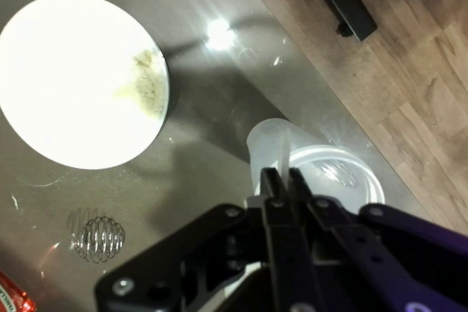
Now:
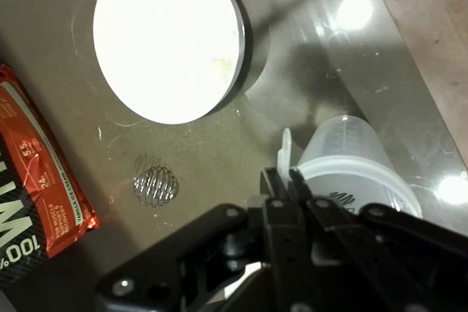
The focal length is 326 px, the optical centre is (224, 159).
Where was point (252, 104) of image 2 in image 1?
[183, 129]
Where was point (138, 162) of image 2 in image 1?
[71, 220]
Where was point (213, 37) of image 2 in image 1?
[138, 72]
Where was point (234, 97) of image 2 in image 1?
[164, 126]
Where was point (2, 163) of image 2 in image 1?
out of view
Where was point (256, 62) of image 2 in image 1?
[176, 90]
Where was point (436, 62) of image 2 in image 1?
hidden
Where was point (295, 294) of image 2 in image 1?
on the gripper
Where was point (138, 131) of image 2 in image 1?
[63, 187]
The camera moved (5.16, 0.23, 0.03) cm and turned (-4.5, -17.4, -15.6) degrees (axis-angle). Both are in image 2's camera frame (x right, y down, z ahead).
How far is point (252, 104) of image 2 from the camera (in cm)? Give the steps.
Match in image 1: (183, 129)
Lens distortion: small
Corrected for the turn = (183, 129) rotated by (4.5, 17.4, 15.6) degrees = (295, 106)
Shift in x = 295 - 252 = 43 px
Pixels from centre = 295 - 224 = 71 px
Depth = (focal length · move right - pixels from centre · move ahead) / shift = (326 · 5.16 - 71 · 0.03) / 43 = (1682.16 - 2.13) / 43 = 1680.03 / 43 = 39.1 cm
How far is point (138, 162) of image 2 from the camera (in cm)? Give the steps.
Match in image 1: (71, 220)
Lens distortion: small
Corrected for the turn = (71, 220) rotated by (4.5, 17.4, 15.6) degrees = (173, 163)
Shift in x = 173 - 138 = 35 px
Pixels from centre = 173 - 224 = -51 px
Depth = (focal length · move right - pixels from centre · move ahead) / shift = (326 · 5.16 - (-51) · 0.03) / 35 = (1682.16 - (-1.53)) / 35 = 1683.69 / 35 = 48.1 cm
